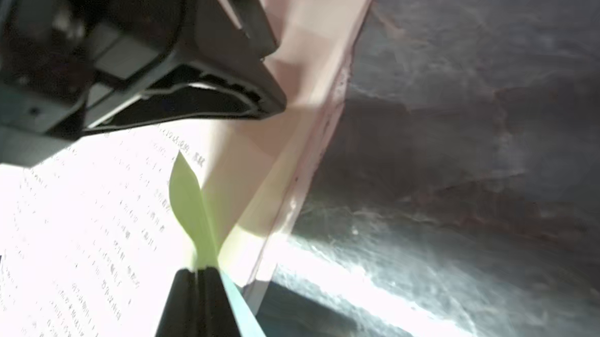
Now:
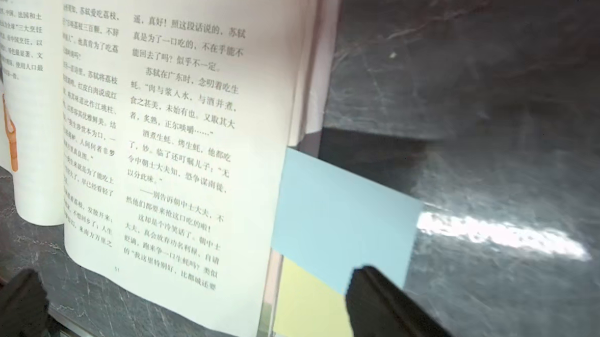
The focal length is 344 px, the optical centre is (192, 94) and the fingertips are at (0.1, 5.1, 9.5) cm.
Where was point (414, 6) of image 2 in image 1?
[387, 194]
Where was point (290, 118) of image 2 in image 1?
[246, 263]
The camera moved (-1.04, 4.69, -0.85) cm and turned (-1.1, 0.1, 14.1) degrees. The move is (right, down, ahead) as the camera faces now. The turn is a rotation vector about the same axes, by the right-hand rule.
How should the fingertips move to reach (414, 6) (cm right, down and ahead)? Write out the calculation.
Same point in image 1: (387, 194)
Lens distortion: small, but non-square pixels can throw off triangulation
Estimated depth ≈ 13.9 cm
Right of the camera ≈ 9.0 cm
Down from the camera ≈ -3.3 cm
Offset = (right, down, depth) − fingertips = (9.0, -3.3, 13.9) − (0.1, 5.1, 9.5) = (8.9, -8.4, 4.4) cm
Is that point where the fingertips would close? no
